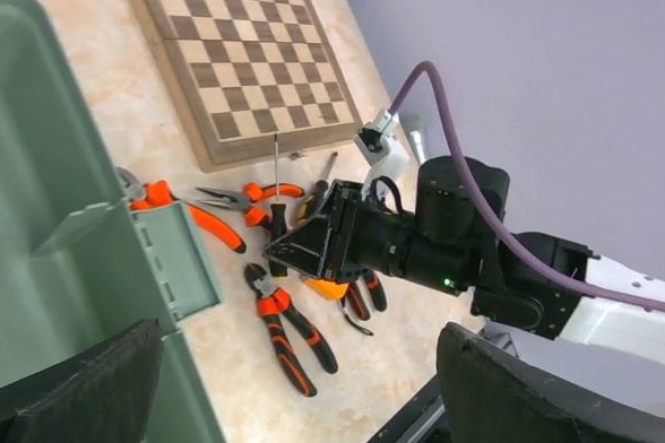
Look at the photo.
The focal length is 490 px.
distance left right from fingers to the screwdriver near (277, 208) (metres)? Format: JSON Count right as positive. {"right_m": -0.020}
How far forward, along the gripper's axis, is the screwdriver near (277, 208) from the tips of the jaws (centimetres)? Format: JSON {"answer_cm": 33.0}
